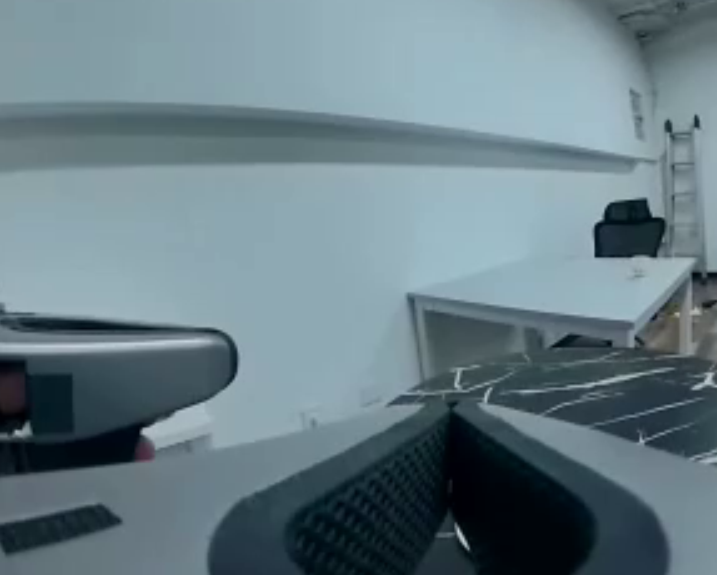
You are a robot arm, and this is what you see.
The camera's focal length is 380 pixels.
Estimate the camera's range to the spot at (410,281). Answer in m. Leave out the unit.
1.66

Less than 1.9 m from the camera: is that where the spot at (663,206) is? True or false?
False.

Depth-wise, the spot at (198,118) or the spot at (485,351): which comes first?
spot at (198,118)

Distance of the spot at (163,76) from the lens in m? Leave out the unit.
0.99

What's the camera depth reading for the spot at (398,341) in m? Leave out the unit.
1.66

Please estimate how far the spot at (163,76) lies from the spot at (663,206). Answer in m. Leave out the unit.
4.54

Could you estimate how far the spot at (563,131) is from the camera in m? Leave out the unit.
2.06

